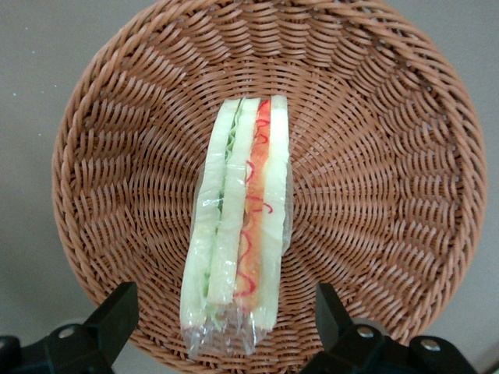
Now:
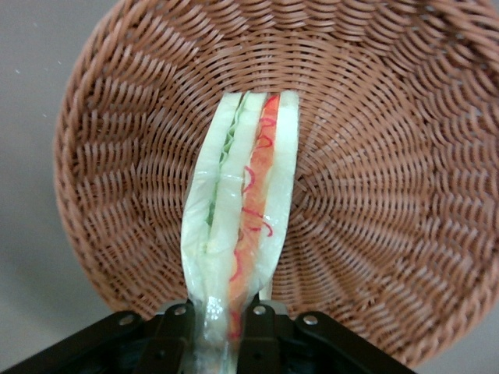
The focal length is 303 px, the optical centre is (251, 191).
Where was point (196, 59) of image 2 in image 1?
[183, 83]
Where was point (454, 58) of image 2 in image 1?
[405, 81]
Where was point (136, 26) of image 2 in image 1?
[130, 55]
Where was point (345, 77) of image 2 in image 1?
[316, 97]
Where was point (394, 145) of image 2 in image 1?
[361, 156]
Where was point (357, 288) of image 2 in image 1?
[336, 288]
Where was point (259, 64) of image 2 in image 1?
[240, 86]
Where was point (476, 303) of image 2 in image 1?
[438, 294]
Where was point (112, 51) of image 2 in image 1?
[109, 77]
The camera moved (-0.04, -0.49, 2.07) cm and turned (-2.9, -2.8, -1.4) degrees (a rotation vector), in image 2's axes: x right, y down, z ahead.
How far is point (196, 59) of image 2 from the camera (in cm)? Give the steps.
Same point in image 1: (183, 83)
Lens distortion: small
Corrected for the turn = (183, 83) rotated by (2.9, 2.8, 1.4) degrees = (200, 65)
Shift in y = 65 - 59 = 6 px, too small to triangulate
Depth by eye: about 20.6 cm
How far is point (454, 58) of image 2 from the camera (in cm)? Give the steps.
Same point in image 1: (405, 81)
Lens distortion: small
Corrected for the turn = (405, 81) rotated by (2.9, 2.8, 1.4) degrees = (430, 64)
Shift in x = 430 - 454 = -24 px
Pixels from centre = 430 - 251 = 179 px
Depth = (focal length * move right - pixels from centre * move ahead) / shift = (303 * (-0.04) - 179 * 2.07) / (-24) = (-12.12 - 370.53) / (-24) = -382.65 / (-24) = 15.9 cm
